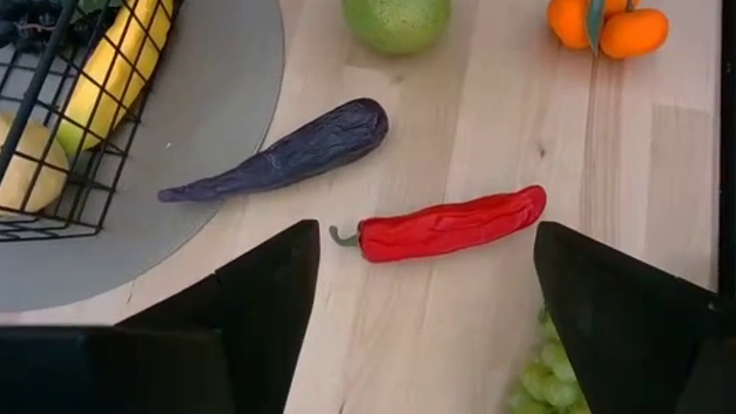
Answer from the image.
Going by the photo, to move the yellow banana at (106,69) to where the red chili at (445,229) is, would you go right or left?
right

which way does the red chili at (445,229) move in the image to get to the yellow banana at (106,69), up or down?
up

